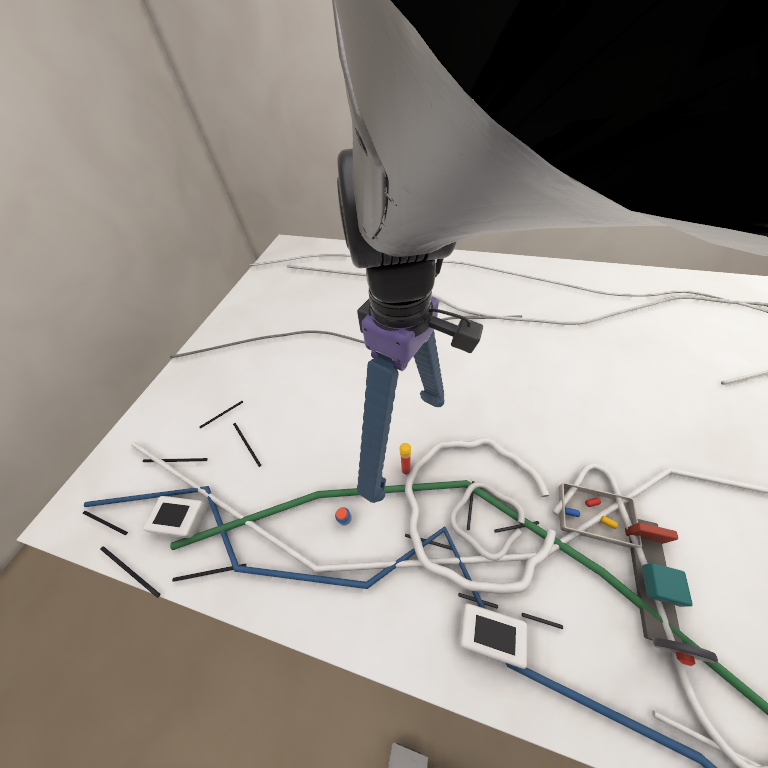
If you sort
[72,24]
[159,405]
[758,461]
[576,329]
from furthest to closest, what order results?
[72,24]
[576,329]
[159,405]
[758,461]

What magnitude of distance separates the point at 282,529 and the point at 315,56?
6.469 feet

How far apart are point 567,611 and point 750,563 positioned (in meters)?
0.34

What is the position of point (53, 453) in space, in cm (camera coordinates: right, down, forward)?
(-149.8, 31.5, 143.0)

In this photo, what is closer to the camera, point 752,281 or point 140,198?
point 752,281

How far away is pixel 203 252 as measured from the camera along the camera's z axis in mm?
2021

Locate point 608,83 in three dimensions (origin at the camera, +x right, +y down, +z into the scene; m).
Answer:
(0.052, -0.070, 0.074)

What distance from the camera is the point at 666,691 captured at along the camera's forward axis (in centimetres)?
47.3

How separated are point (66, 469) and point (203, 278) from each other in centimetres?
127.1

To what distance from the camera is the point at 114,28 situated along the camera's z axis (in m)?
1.37

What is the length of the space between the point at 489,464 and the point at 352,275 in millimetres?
806

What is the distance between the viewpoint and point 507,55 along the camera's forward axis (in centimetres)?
10.9

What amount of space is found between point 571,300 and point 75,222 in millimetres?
1999

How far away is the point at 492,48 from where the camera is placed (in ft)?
0.37

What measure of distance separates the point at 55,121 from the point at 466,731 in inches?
103.08

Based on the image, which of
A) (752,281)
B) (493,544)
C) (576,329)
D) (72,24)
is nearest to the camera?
(493,544)

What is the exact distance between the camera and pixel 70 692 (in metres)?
1.08

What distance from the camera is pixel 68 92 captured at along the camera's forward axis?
4.144ft

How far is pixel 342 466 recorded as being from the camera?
71.8 cm

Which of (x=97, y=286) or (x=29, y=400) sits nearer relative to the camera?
(x=29, y=400)

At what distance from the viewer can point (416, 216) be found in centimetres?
6.7

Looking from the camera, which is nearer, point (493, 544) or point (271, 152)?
point (493, 544)

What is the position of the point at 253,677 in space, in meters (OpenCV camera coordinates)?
(-0.444, 0.998, 1.073)
